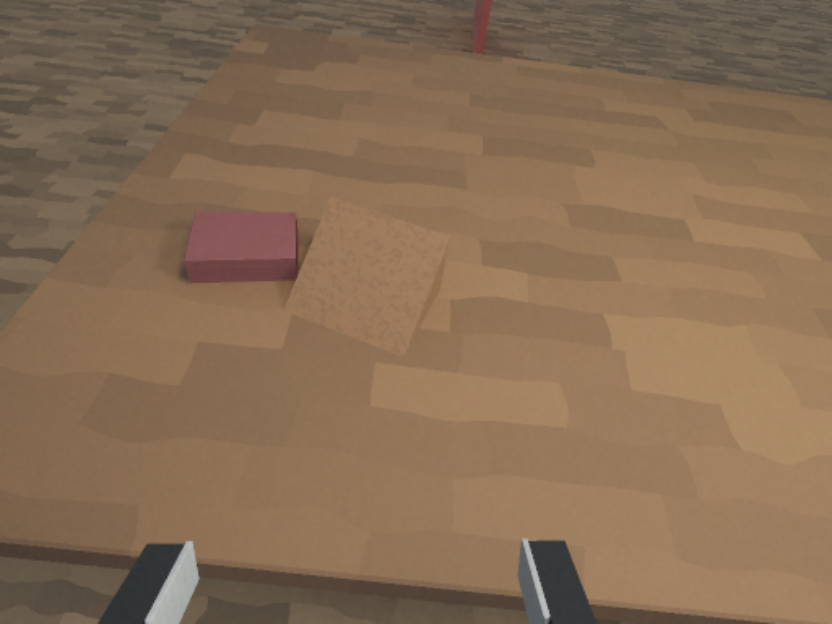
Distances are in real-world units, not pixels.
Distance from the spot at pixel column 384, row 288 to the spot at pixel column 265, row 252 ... 9 centimeters
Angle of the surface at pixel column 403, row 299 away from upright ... 54 deg
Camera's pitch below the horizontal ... 47 deg
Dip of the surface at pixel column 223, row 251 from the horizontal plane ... 2 deg
